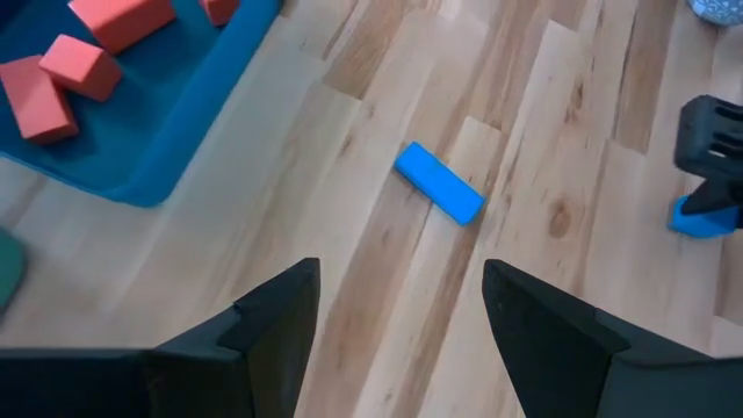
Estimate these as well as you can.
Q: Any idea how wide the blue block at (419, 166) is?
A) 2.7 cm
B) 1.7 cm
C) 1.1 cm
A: A)
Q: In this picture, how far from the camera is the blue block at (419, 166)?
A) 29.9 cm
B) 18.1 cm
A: A)
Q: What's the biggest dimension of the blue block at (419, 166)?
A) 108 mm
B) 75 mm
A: B)
